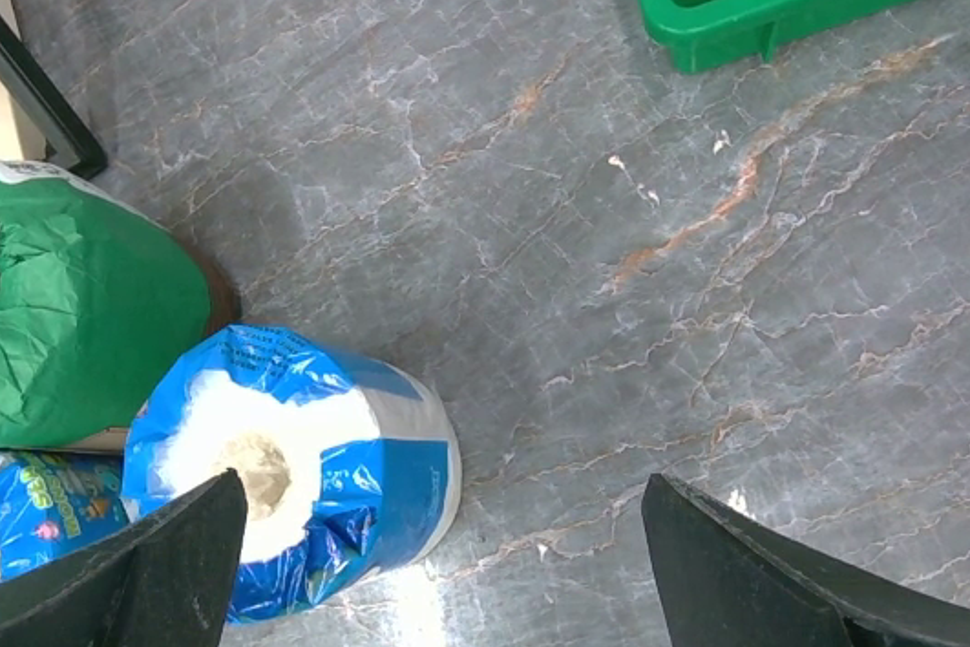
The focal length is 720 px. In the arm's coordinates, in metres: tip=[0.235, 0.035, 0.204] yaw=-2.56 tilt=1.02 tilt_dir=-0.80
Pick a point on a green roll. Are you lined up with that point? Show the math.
Green roll: pixel (46, 302)
Spot straight below the gripper: (572, 482)
Gap right in the image ≈ -0.185 m
Gap up in the image ≈ 0.073 m
Image right, in the arm's axes = (cos(yaw), sin(yaw)) = (cos(-2.56), sin(-2.56)) = (-0.836, -0.549)
Image up, in the arm's axes = (-sin(yaw), cos(yaw)) = (0.549, -0.836)
Move = gap right * image right + gap up * image up = -0.185 * (-0.836, -0.549) + 0.073 * (0.549, -0.836) = (0.195, 0.041) m
Target = tip + move = (0.235, 0.035) + (0.195, 0.041) = (0.430, 0.076) m
Distance to move = sqrt(0.195^2 + 0.041^2) = 0.199 m
Lined up (within 0.02 m)? 0.199 >= 0.02, so no
